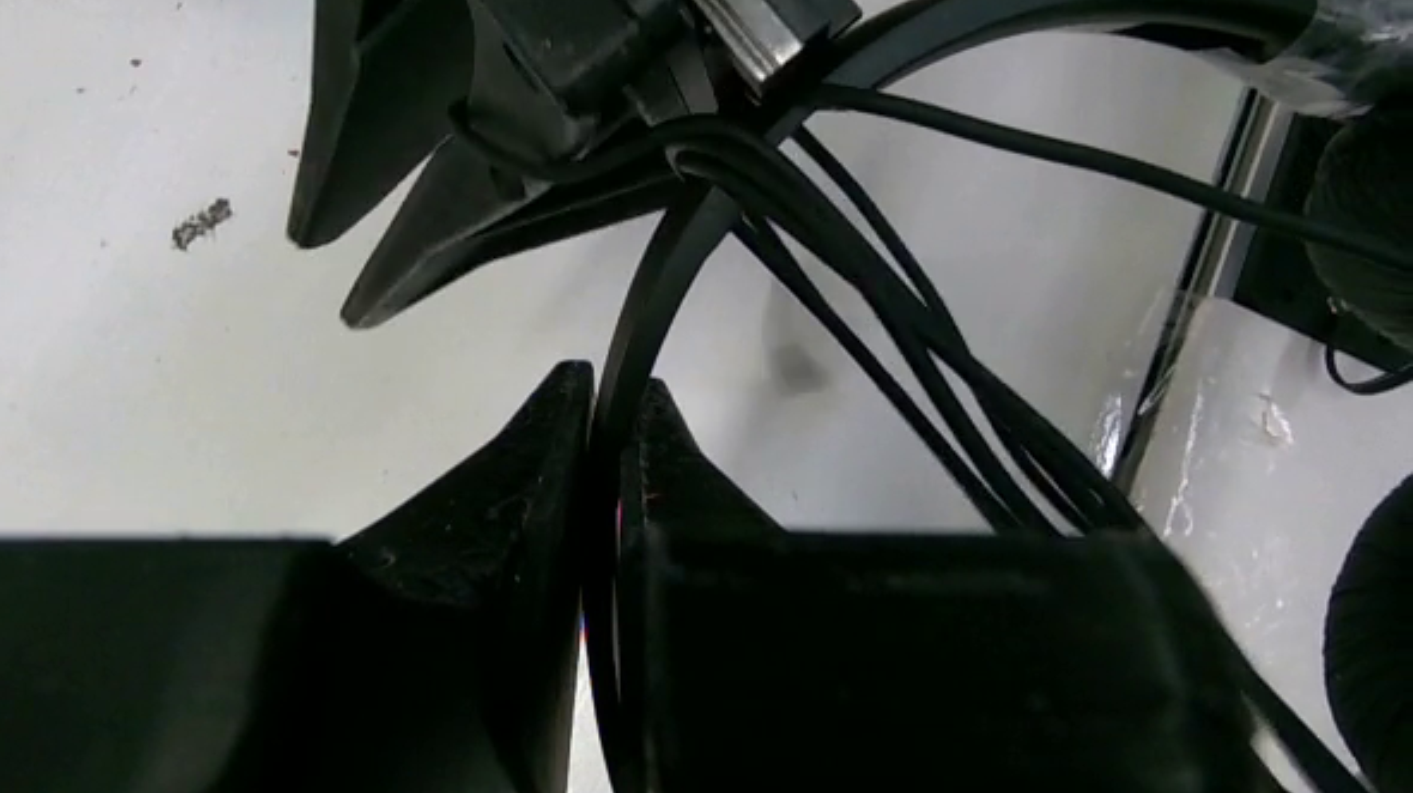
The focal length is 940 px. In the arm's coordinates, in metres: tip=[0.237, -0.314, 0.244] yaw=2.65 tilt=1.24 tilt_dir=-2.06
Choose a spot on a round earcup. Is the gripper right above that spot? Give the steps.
Round earcup: at (1373, 710)
Spot straight below the gripper: (608, 391)
Offset right in the image ≈ 0.114 m
Offset up in the image ≈ -0.046 m
Image right, in the arm's axes = (cos(yaw), sin(yaw)) = (cos(2.65), sin(2.65)) = (-0.882, 0.472)
Image up, in the arm's axes = (-sin(yaw), cos(yaw)) = (-0.472, -0.882)
Move = offset right · image right + offset up · image up = 0.114 · (-0.882, 0.472) + (-0.046) · (-0.472, -0.882) = (-0.079, 0.094) m
Goal = tip + move = (0.237, -0.314) + (-0.079, 0.094) = (0.158, -0.220) m
Distance to move = √((-0.079)² + 0.094²) = 0.123 m
Lined up (within 0.02 m)? 0.123 ≥ 0.02, so no
